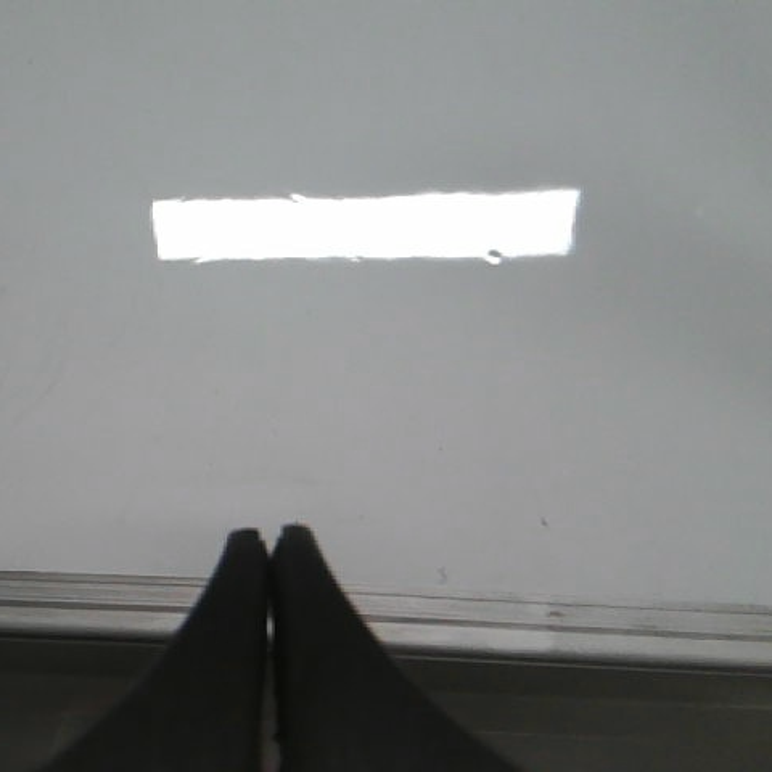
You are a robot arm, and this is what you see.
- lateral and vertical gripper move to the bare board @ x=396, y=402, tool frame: 0.045 m to the right / 0.037 m down
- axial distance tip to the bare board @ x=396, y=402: 0.155 m
